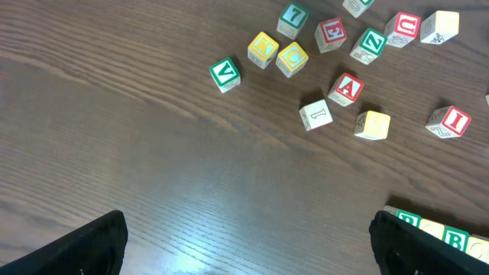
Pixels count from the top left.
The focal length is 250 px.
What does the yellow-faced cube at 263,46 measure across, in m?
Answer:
0.034 metres
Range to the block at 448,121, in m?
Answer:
0.310 metres
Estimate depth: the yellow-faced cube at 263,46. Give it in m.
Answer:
0.320 metres
